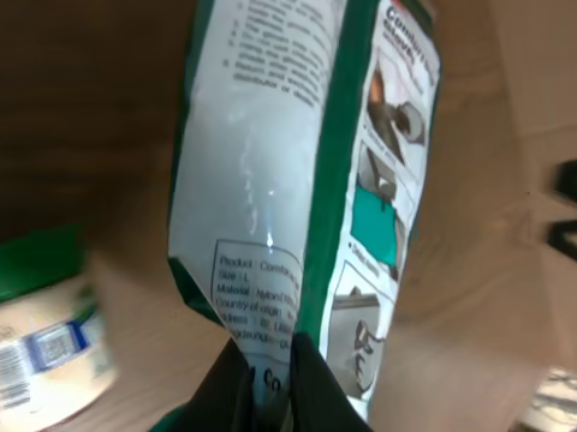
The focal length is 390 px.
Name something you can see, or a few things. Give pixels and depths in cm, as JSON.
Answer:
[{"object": "jar", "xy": [13, 318], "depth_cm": 15.3}]

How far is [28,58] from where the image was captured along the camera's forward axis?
0.22 metres

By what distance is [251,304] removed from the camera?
0.08 meters

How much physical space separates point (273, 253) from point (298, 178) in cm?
2.1

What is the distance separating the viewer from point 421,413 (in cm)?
43.4

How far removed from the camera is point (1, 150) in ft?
0.68

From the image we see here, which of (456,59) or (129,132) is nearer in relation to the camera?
(129,132)

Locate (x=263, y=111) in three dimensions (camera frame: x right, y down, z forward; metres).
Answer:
(-0.006, -0.026, 0.096)

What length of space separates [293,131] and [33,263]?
140 mm

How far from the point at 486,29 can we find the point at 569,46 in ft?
0.38

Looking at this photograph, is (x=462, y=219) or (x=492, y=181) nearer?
(x=462, y=219)

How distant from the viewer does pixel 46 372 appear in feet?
0.52

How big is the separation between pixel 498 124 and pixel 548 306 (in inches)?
12.80

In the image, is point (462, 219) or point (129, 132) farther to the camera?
point (462, 219)

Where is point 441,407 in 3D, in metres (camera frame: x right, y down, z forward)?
(0.176, 0.222, 0.460)

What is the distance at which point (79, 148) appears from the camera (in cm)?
23.4

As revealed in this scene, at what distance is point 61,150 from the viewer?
227 millimetres

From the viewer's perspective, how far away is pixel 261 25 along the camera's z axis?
0.10 metres
